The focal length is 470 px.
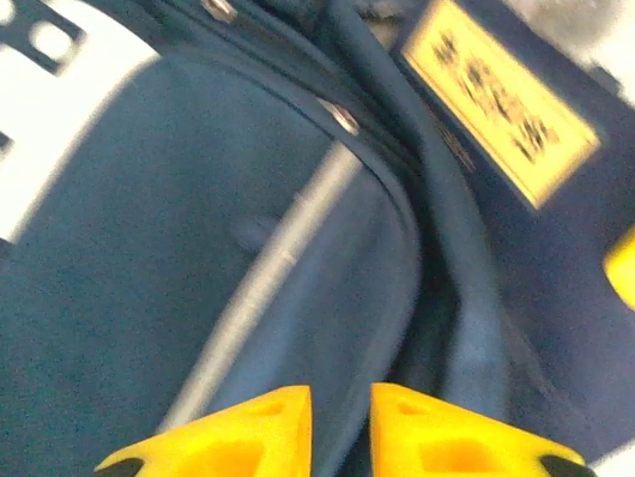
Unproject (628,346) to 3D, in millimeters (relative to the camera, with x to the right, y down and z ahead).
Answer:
(107, 37, 157)

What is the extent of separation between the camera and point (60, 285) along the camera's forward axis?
0.205 m

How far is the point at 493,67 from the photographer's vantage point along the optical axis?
0.591 feet

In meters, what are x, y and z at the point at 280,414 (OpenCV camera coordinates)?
(-0.006, 0.029, 0.077)

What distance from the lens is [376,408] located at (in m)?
0.078

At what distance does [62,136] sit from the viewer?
21.0cm

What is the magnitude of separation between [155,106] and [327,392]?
145 millimetres

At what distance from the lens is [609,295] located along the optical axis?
0.158m

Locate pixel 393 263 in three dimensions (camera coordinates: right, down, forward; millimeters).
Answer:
(32, 10, 199)

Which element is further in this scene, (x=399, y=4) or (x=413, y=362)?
(x=399, y=4)

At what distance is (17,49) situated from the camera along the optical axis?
21.2 centimetres

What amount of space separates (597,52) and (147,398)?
1.098ft

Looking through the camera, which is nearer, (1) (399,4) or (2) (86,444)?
(2) (86,444)

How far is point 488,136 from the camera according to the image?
0.189 metres

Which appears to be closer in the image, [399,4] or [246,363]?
[246,363]

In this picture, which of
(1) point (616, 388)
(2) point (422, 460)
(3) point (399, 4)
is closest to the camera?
(2) point (422, 460)

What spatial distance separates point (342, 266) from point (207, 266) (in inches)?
2.24

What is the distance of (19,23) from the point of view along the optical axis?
212mm

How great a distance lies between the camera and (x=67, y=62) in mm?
213

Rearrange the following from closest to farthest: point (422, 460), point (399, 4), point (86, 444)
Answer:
point (422, 460) < point (86, 444) < point (399, 4)

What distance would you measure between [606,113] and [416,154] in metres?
0.082

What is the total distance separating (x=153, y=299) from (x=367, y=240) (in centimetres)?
9.4
